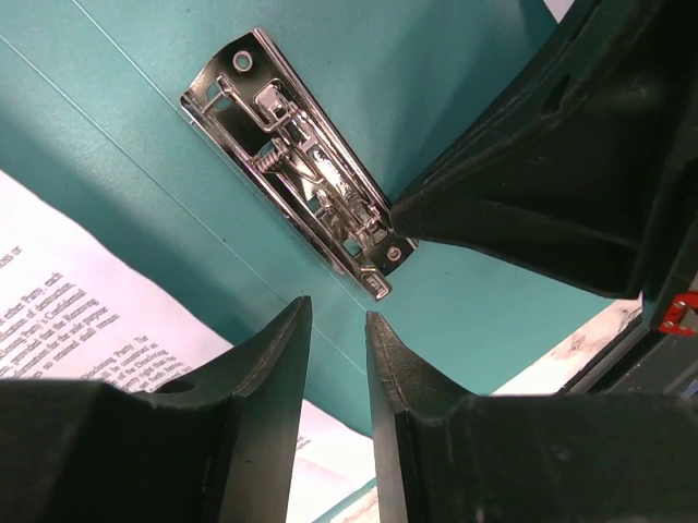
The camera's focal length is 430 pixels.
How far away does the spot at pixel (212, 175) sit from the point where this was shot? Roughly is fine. 6 inches
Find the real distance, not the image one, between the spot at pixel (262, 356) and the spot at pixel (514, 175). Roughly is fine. 3 inches
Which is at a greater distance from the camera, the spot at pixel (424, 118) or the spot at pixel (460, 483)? the spot at pixel (424, 118)
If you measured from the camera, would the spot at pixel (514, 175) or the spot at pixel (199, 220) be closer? the spot at pixel (514, 175)
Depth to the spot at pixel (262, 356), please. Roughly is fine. 4 inches
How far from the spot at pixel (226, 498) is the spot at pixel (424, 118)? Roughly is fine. 5 inches
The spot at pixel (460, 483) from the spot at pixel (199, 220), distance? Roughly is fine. 5 inches
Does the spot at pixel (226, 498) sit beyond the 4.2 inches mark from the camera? no
